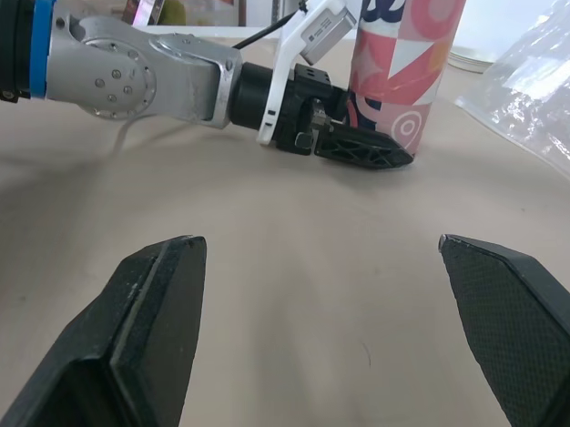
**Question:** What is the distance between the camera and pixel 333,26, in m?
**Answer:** That's 0.232 m.

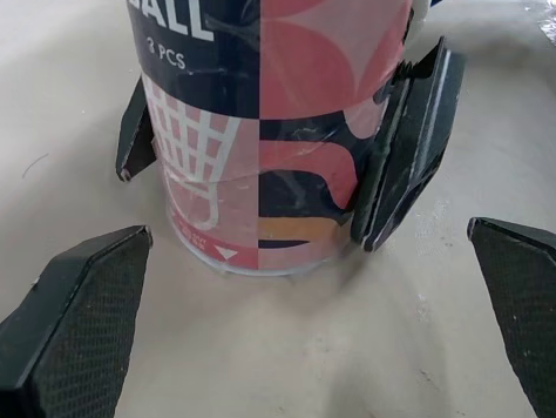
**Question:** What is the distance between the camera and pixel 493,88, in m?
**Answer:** That's 0.204 m.

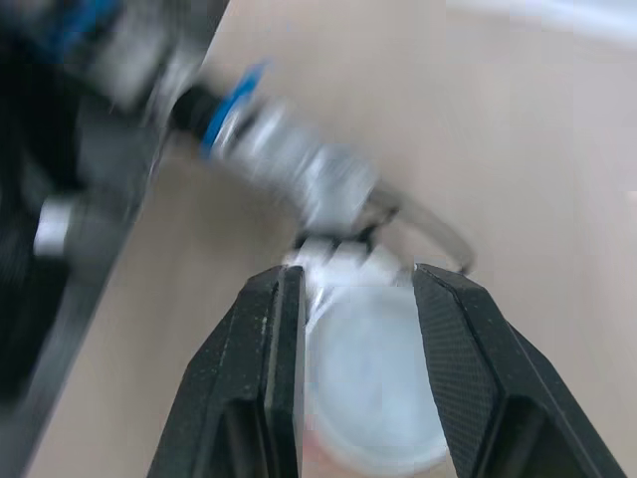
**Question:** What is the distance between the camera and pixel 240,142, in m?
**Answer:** That's 0.276 m.

